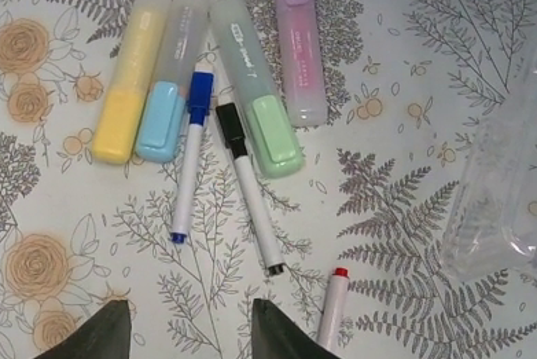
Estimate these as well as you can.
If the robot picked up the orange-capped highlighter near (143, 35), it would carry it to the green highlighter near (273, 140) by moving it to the right in the frame.
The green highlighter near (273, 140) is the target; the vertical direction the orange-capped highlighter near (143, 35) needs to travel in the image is down.
